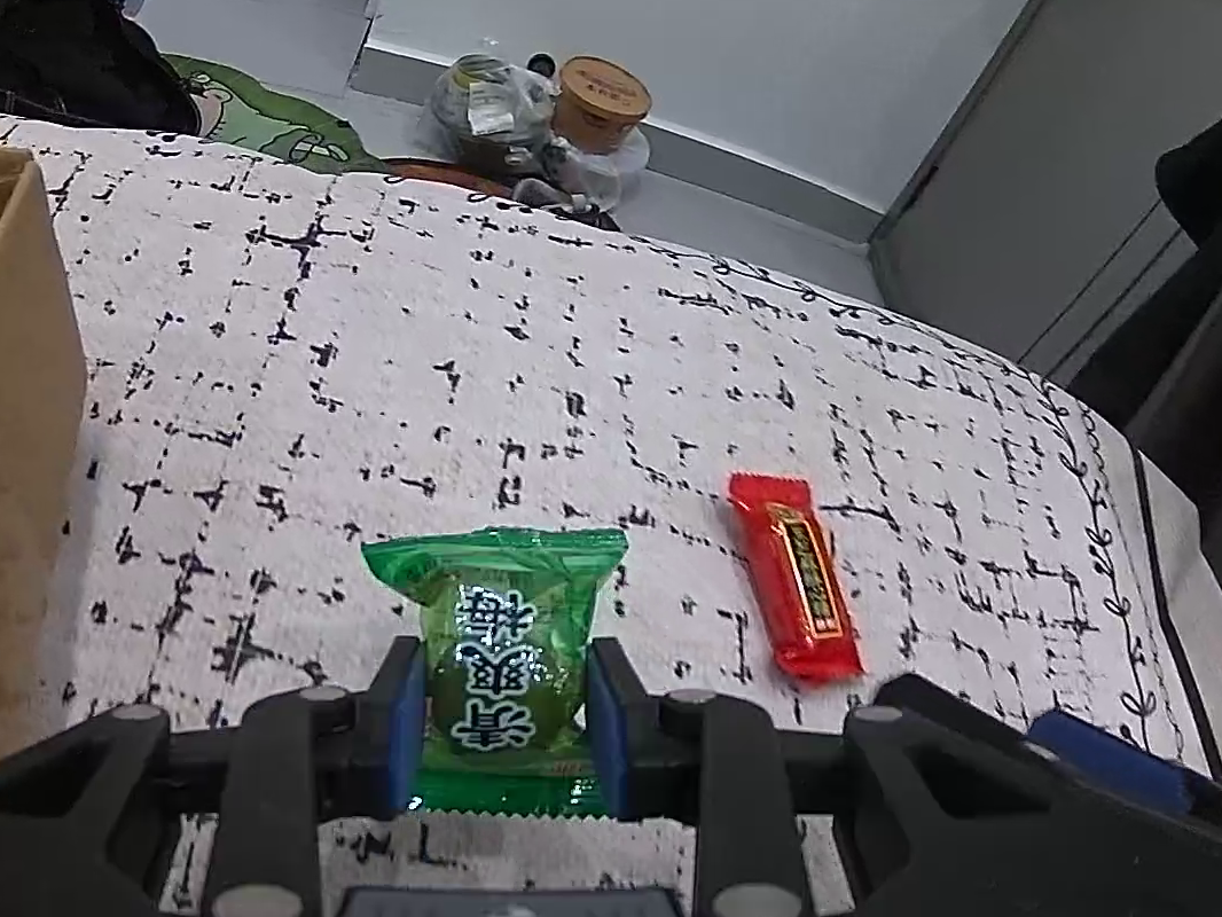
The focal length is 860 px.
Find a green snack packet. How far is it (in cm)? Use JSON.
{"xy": [507, 597], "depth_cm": 14.6}
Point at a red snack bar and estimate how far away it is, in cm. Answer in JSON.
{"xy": [788, 550], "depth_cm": 25.1}
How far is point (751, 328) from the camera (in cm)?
32.4
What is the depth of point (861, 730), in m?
0.092
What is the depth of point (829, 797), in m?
0.094
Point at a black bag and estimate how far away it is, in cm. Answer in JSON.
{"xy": [42, 44], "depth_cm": 78.6}
